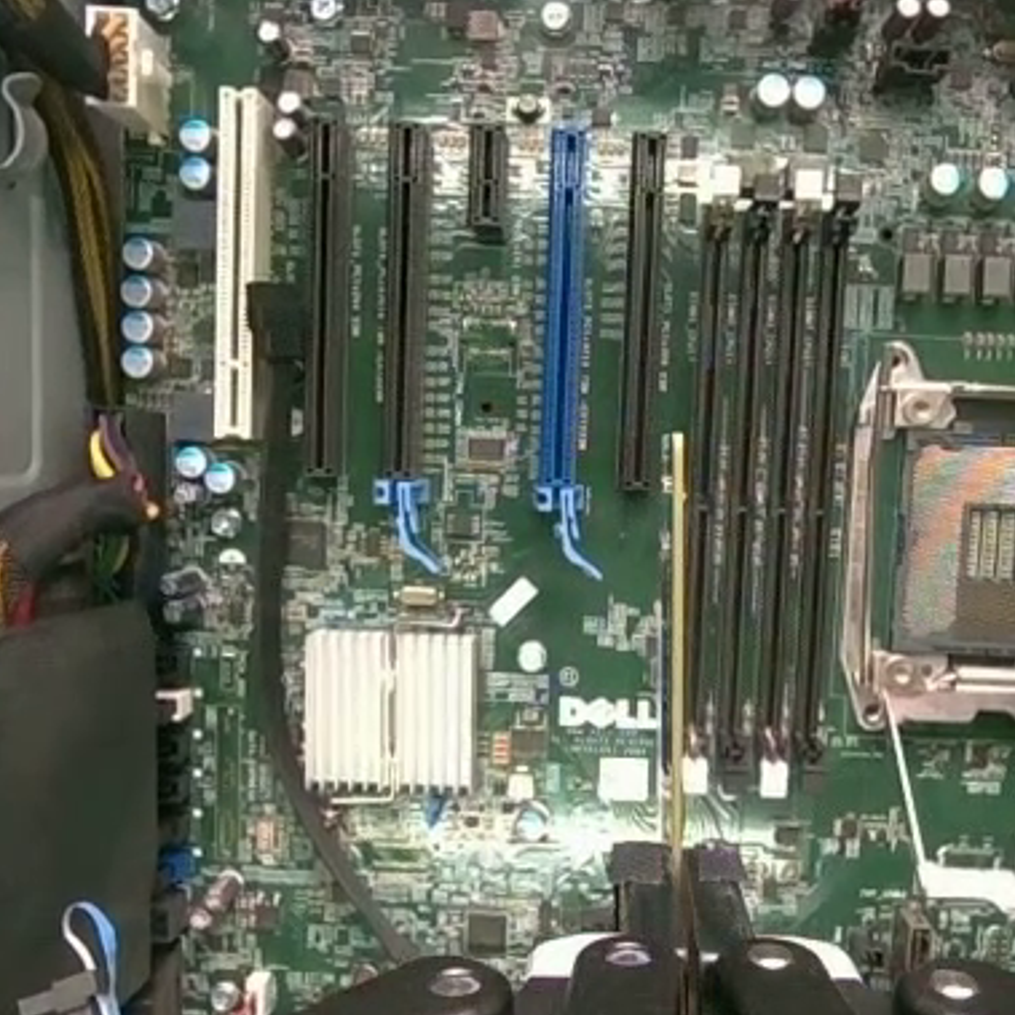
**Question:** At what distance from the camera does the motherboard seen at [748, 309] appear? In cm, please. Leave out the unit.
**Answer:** 27

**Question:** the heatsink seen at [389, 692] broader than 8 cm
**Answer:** no

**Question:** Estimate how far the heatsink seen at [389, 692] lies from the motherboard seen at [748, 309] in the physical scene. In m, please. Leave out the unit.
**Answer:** 0.14

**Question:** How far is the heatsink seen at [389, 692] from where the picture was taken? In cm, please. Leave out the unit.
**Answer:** 28

